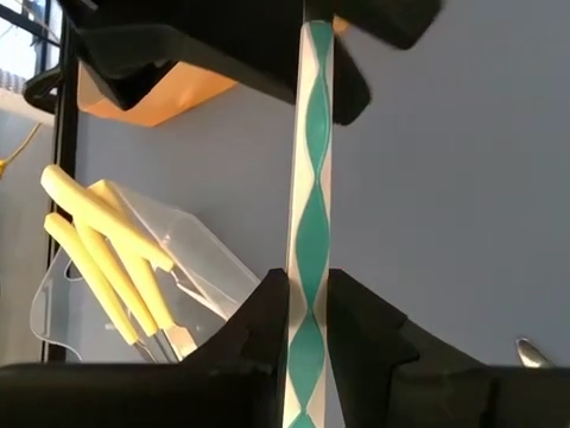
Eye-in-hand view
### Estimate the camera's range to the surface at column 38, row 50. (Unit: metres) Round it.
2.45 m

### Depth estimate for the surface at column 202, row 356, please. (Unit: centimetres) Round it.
6 cm

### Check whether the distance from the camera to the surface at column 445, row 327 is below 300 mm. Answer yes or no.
Yes

